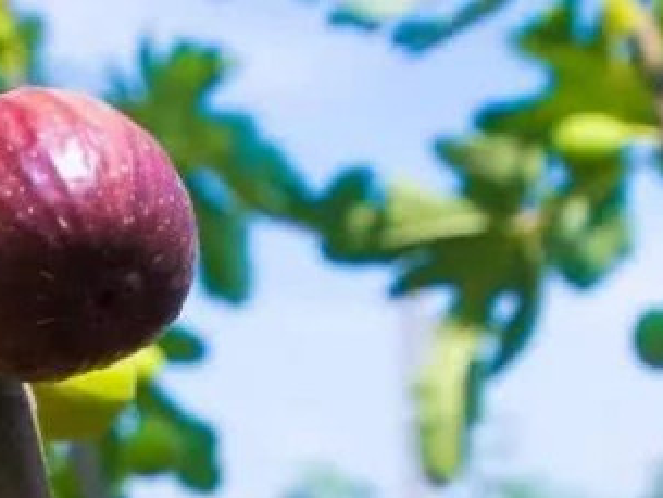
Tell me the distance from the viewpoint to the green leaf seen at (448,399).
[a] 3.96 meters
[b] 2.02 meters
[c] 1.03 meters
[b]
